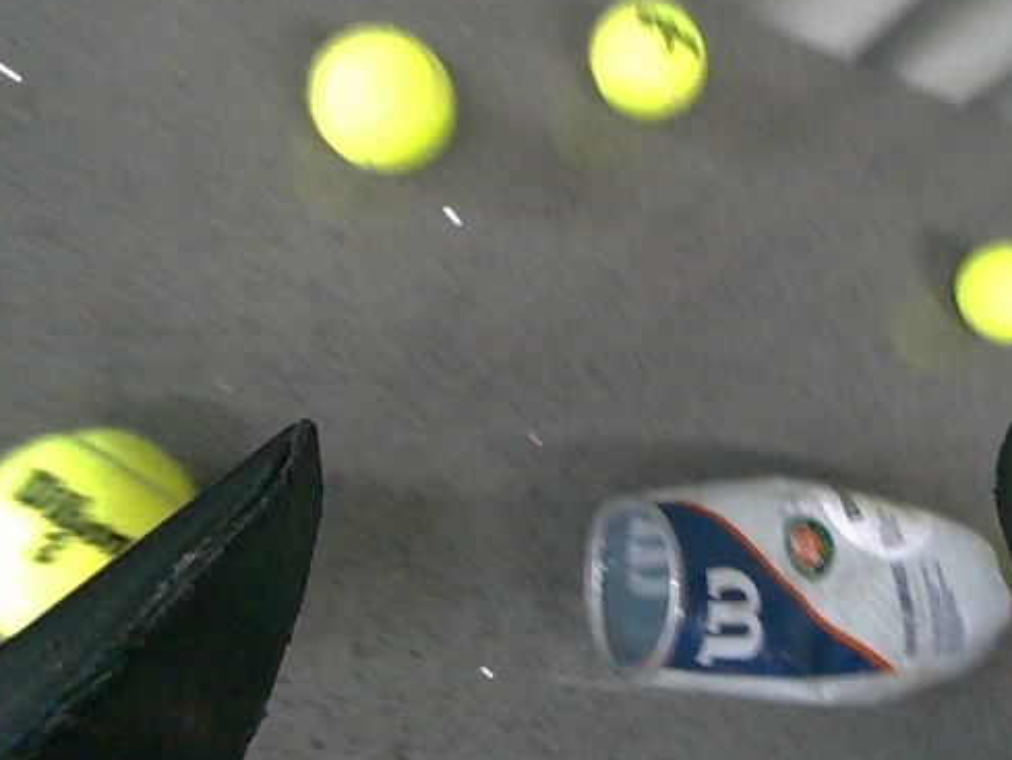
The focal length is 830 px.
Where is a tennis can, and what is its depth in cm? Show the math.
Position in the image: (799, 589)
Opposite edges: (784, 702), (810, 480)
Size in pixels = √((810 − 784)² + (702 − 480)²) = 224 px
Physical size ≈ 9.5 cm
Distance from the camera = focal length × physical size / size in pixels = 830 × 9.5 / 224 = 35.2 cm
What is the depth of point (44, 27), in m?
0.380
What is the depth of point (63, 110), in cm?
36.6
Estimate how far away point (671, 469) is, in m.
0.427
